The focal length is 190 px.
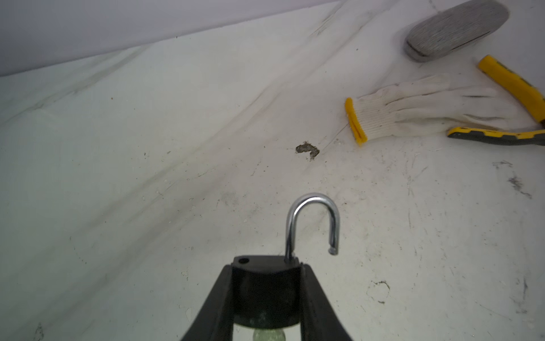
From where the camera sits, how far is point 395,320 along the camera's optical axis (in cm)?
19.2

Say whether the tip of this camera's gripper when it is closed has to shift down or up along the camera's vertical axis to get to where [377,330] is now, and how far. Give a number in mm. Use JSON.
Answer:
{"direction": "down", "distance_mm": 100}

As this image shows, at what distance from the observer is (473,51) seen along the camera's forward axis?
1.006 ft

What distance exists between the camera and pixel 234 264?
0.296 feet

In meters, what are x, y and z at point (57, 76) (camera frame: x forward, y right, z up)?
(0.342, -0.376, 0.153)

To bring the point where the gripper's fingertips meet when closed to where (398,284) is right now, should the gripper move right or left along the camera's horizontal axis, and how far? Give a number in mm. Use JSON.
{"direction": "right", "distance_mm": 139}

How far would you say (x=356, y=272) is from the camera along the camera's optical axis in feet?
0.685

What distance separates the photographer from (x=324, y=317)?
0.063m

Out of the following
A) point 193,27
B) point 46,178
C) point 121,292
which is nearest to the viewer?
point 121,292

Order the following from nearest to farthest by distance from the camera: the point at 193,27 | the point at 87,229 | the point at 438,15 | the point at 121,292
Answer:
the point at 121,292
the point at 87,229
the point at 438,15
the point at 193,27

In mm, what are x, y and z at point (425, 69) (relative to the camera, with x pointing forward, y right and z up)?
(300, 247, 143)

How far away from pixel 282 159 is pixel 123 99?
0.279 meters

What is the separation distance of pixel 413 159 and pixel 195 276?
0.301 metres

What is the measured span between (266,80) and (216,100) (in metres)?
0.086

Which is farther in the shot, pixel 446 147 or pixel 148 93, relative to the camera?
pixel 148 93

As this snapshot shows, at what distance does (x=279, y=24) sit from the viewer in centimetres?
35.5

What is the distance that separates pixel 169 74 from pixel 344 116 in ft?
0.968

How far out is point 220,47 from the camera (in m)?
0.343

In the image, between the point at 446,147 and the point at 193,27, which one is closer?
the point at 446,147

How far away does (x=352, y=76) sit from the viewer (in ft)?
0.995

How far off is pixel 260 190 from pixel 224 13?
1.125ft

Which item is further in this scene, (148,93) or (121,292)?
(148,93)

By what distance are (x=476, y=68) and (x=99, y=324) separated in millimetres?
592

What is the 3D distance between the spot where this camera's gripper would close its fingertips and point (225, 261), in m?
0.144

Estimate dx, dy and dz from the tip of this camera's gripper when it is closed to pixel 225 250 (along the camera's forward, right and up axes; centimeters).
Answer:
(13.0, -4.9, -4.0)

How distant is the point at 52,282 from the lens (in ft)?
0.733

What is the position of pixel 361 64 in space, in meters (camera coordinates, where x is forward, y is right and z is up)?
(0.311, 0.153, 0.157)
